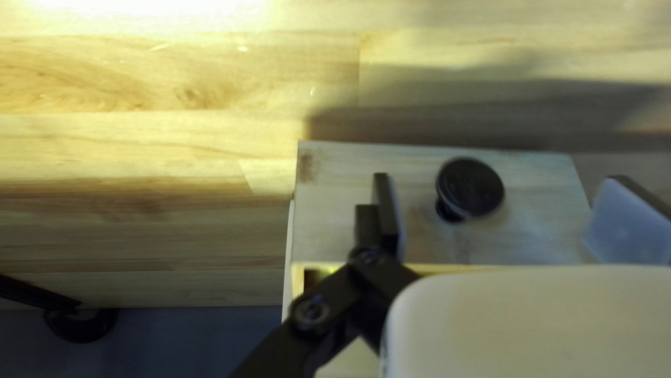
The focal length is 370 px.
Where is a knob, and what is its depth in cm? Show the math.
Position in the image: (469, 190)
Opposite edges: (436, 190), (504, 190)
Size in pixels = 504 − 436 = 68 px
Real size ≈ 3.1 cm
Depth = focal length × real size ÷ size in pixels = 370 × 3.1 ÷ 68 = 16.9 cm
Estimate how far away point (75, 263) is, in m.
0.41
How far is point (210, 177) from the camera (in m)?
0.25
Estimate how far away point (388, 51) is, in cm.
16.0
